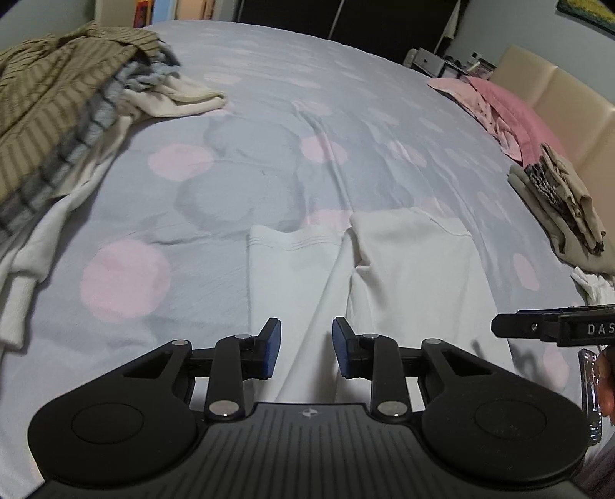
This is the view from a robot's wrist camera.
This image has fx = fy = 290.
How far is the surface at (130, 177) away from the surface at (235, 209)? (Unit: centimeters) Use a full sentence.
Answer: distance from the surface at (130, 177) to the surface at (235, 209) is roughly 11.4 centimeters
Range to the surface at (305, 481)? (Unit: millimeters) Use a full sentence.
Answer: In camera coordinates, the surface at (305, 481) has a depth of 40 millimeters.
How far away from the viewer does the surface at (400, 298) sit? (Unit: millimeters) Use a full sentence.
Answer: Seen from the camera, the surface at (400, 298) lies at a depth of 206 millimeters.
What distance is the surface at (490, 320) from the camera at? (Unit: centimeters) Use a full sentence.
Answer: The distance between the lens and the surface at (490, 320) is 22.8 centimeters.
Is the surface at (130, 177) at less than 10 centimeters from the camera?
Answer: no
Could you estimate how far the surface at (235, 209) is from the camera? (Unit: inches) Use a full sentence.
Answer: In this image, the depth of the surface at (235, 209) is roughly 9.6 inches.
